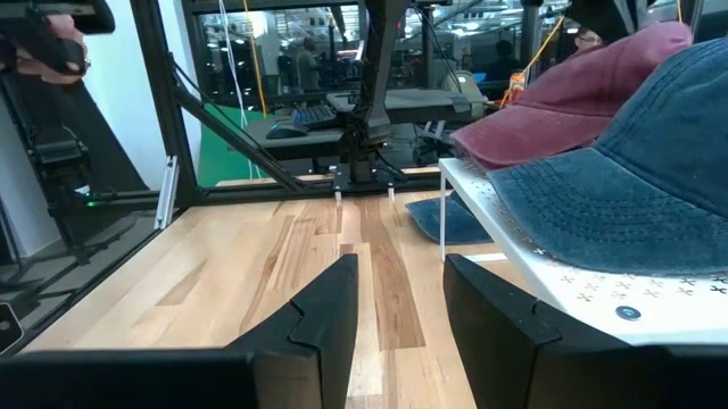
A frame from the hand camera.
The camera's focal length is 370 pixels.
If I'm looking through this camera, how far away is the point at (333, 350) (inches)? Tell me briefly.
The camera sees the point at (333, 350) at a depth of 2.8 inches.

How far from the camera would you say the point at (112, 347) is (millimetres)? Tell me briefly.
From where the picture was taken, the point at (112, 347) is about 367 millimetres away.

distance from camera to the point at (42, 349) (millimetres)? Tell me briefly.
In this image, the depth of the point at (42, 349) is roughly 369 millimetres.

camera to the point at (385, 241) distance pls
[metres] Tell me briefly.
The distance from the camera to the point at (385, 241) is 0.556 metres.

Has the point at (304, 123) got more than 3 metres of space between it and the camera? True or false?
false

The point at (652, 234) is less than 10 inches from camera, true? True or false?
true

